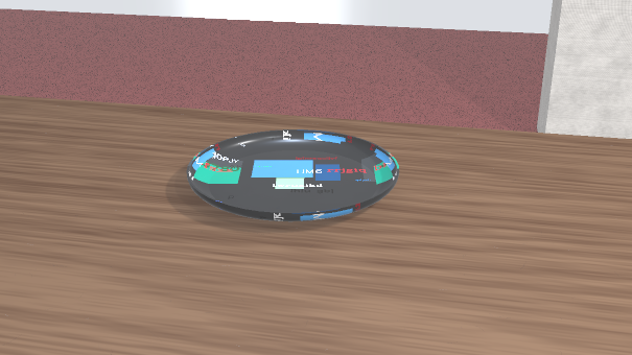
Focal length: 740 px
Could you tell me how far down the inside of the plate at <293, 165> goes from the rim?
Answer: 15 mm
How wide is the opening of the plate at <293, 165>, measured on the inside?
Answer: 187 mm
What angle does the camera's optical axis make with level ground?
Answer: 24°
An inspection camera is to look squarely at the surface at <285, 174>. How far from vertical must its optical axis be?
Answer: 0°
